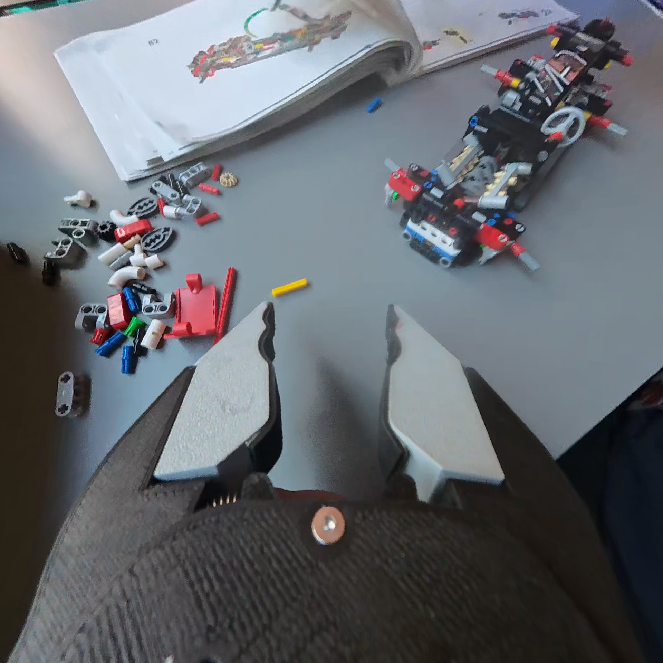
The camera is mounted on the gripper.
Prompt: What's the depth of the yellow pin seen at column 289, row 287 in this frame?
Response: 179 mm

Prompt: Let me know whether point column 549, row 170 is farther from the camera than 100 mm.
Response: Yes

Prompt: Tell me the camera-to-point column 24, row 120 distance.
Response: 226 mm

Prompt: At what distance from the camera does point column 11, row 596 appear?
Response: 122 mm

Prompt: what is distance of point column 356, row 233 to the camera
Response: 202 mm

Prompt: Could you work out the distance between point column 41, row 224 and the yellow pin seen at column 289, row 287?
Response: 179 mm

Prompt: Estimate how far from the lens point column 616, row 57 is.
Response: 213 mm

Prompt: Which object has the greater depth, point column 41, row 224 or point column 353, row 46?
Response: Point column 353, row 46

